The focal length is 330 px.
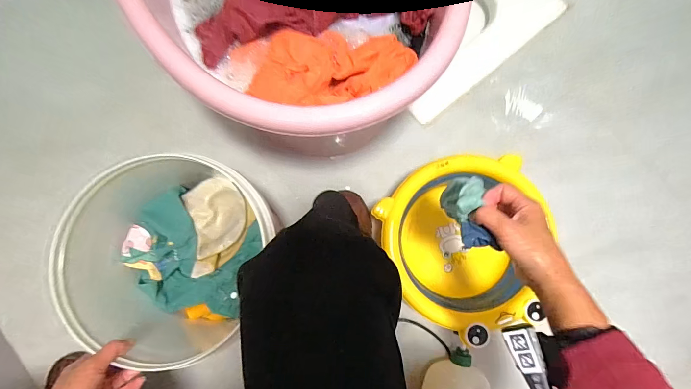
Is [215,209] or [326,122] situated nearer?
[326,122]

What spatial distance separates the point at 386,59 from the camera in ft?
1.422

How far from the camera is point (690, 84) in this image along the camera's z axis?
0.711 meters

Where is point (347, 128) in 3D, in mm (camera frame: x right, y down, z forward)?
(3, -78, 394)

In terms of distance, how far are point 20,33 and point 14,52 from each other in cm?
3.9

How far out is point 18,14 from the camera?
649 millimetres

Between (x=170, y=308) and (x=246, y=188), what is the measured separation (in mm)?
275

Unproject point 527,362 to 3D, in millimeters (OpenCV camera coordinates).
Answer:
(172, 159, 317)

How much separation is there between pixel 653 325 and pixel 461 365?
39.5 centimetres

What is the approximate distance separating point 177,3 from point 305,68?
0.751ft

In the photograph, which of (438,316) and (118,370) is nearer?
(118,370)

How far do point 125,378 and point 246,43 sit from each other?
480 mm

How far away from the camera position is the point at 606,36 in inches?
28.62

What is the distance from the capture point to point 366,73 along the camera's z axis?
429 mm

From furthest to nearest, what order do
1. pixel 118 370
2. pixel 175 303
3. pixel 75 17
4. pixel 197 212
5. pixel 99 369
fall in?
pixel 75 17
pixel 175 303
pixel 197 212
pixel 118 370
pixel 99 369

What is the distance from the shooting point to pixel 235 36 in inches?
19.18

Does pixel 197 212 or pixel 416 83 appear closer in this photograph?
pixel 416 83

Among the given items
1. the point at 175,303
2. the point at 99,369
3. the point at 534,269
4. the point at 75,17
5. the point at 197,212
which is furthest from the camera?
the point at 75,17

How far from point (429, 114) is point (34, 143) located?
851 mm

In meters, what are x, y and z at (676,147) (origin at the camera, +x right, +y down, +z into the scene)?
(0.696, -0.098, 0.703)

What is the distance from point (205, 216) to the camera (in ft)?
1.613

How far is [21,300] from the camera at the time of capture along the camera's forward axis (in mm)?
638

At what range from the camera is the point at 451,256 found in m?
0.655
